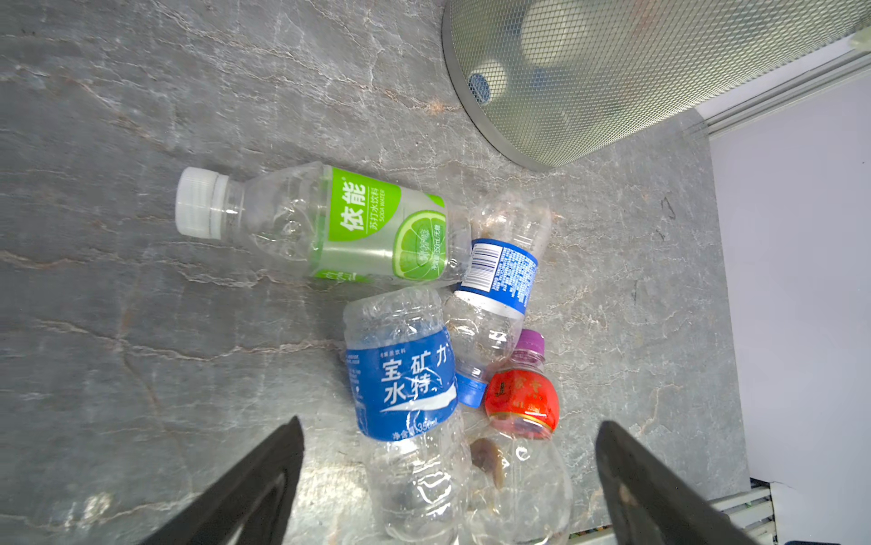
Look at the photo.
To align with the stationary gripper, must the lime-green label seen at <388, 225> move right? Write 1 for yes and 0 for no.
=> 1
Please indicate whether the small red-labelled bottle seen at <521, 400> is to the right or left of the gripper jaws in the image.
=> right
Based on this camera view, which vertical direction (down or up) increases the gripper's clearance from the lime-green label seen at <388, 225>?
=> down
The lime-green label seen at <388, 225> won't move. To reach it, does the small red-labelled bottle seen at <521, 400> go up or down in the image?
=> up
